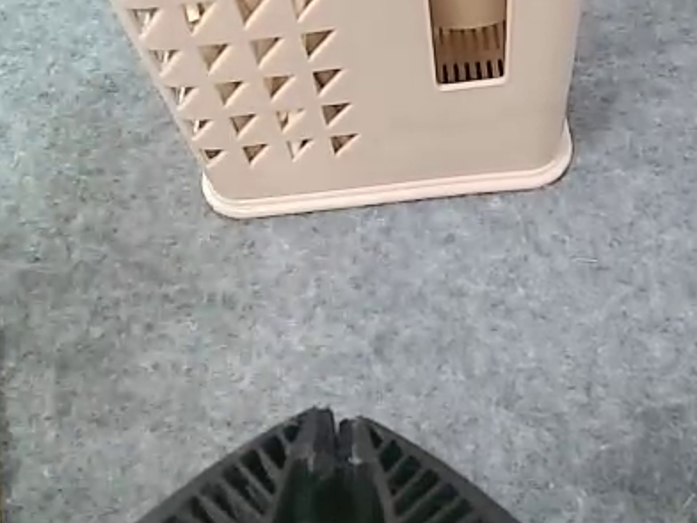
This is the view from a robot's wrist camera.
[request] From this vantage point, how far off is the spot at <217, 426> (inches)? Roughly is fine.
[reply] 11 inches
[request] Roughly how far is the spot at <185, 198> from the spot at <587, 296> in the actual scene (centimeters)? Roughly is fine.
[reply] 16 centimeters
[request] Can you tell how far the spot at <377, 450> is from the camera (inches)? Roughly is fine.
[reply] 5 inches
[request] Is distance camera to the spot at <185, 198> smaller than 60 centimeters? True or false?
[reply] True
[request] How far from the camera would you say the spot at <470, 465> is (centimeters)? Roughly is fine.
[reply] 25 centimeters
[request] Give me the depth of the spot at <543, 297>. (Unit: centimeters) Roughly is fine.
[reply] 28 centimeters
